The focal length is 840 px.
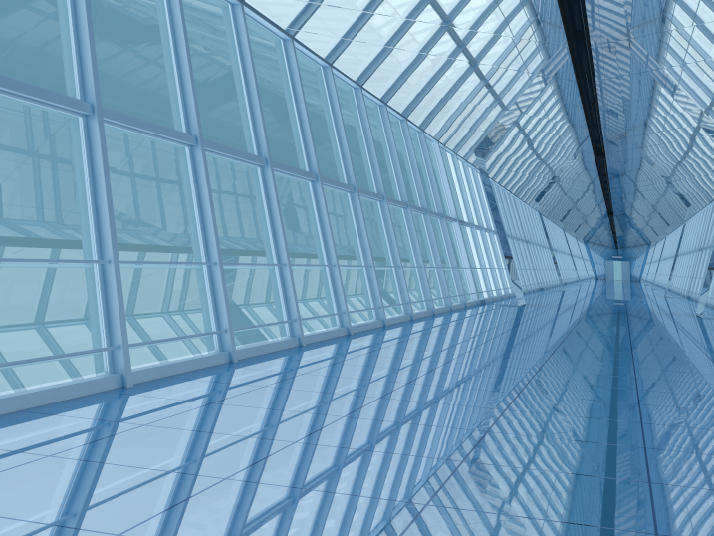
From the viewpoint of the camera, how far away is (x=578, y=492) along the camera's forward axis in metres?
4.75

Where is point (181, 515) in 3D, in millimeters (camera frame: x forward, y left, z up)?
(4058, 730, -979)

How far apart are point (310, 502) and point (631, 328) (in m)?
14.5

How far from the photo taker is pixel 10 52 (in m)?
45.6

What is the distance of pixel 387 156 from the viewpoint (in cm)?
3343

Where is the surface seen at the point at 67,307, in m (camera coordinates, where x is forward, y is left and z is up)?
(41.12, 13.13, -1.56)

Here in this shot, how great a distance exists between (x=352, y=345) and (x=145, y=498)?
7355 millimetres

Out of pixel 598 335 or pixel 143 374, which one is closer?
pixel 143 374

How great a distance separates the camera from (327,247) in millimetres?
13231

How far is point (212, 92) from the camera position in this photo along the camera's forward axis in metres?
37.0

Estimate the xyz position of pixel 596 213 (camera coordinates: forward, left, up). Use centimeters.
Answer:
(4175, -1162, 253)

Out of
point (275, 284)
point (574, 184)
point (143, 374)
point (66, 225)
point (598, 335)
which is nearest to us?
point (143, 374)

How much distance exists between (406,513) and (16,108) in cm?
4541

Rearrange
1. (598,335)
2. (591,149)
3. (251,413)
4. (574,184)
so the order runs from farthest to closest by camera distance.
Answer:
(574,184)
(591,149)
(598,335)
(251,413)

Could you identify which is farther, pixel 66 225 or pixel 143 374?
pixel 66 225

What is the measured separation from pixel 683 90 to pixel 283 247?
6.66 meters

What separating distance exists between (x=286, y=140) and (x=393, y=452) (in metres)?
28.3

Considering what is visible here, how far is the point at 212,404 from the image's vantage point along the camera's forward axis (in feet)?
22.1

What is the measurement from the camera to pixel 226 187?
34253mm

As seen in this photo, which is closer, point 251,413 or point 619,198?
point 251,413

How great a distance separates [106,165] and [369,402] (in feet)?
9.72

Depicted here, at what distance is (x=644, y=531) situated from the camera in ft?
13.6

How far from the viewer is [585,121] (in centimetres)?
1470
